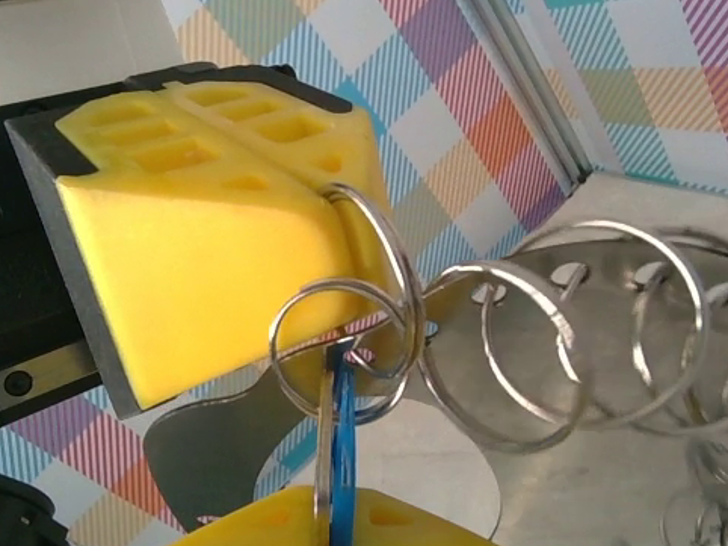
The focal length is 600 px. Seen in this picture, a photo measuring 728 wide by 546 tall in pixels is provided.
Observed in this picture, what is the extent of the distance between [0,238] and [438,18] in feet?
2.505

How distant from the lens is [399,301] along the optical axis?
2.98 inches

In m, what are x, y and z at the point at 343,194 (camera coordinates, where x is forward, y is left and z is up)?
(0.073, 0.003, 0.009)

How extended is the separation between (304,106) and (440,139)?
765 mm

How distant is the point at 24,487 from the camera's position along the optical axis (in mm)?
406

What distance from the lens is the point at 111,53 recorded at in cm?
13.2

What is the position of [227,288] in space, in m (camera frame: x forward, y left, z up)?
(0.074, 0.017, -0.002)

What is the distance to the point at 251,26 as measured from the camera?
0.688 m

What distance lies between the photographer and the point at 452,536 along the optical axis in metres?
0.074

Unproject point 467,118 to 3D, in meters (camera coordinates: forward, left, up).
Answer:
(0.850, -0.143, 0.215)

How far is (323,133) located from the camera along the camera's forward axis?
0.090 m

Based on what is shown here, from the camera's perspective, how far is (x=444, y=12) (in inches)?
31.02

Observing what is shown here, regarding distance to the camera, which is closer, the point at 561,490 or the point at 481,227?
the point at 561,490

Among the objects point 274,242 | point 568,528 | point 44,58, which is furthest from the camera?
point 568,528

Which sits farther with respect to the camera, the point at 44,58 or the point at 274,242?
the point at 44,58

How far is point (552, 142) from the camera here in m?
0.912

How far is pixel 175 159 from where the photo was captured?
0.084m

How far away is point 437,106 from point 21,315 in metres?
0.761

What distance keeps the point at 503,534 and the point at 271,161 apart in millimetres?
595

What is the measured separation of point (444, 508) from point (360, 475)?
0.458 ft

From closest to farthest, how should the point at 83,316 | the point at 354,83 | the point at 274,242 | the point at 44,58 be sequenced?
the point at 274,242
the point at 83,316
the point at 44,58
the point at 354,83

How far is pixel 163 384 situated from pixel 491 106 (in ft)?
2.776

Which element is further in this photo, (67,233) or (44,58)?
(44,58)
